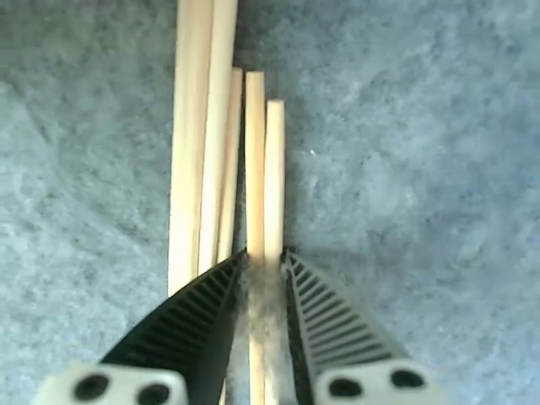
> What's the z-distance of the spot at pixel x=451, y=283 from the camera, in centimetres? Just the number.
13
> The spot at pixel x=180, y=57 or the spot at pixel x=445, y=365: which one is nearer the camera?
spot at pixel x=180, y=57
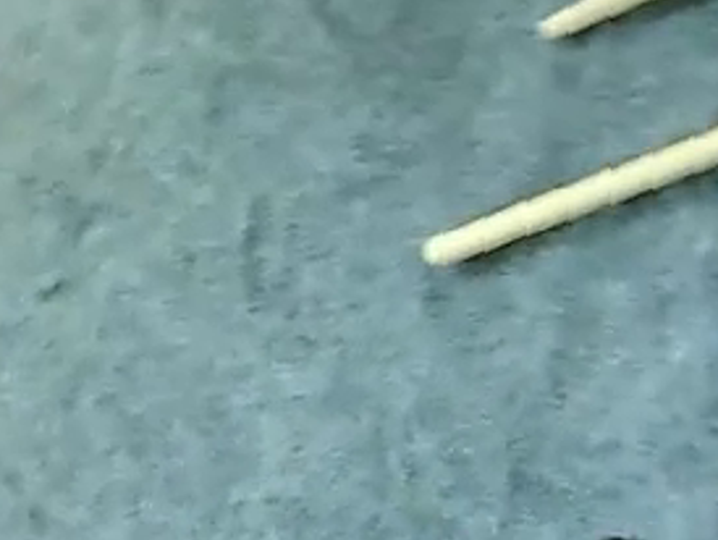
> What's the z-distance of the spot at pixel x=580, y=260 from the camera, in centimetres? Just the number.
21
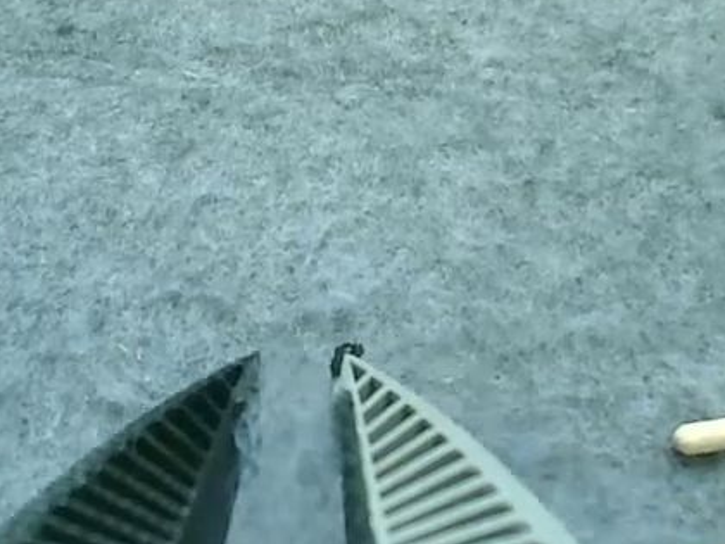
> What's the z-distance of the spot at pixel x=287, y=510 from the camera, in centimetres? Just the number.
16
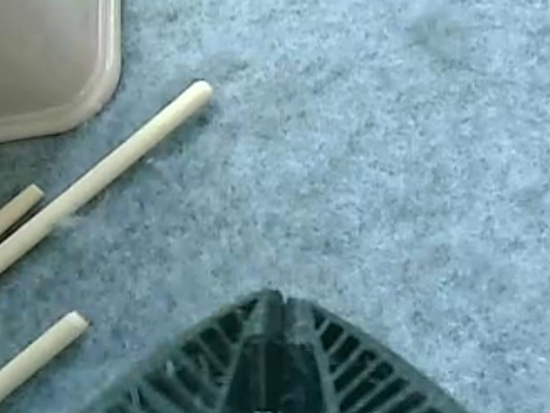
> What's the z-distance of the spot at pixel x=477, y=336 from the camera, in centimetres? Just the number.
17
